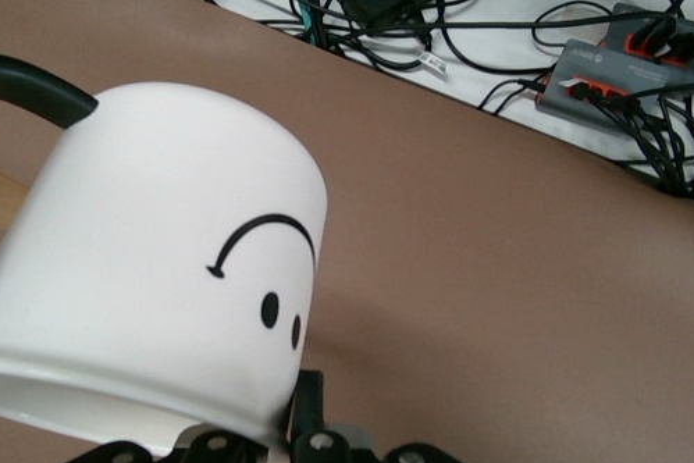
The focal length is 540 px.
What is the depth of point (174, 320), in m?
0.11
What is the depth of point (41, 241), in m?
0.11
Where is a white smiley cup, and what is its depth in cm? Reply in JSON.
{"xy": [139, 307], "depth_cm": 10.4}
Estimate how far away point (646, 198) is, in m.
0.49
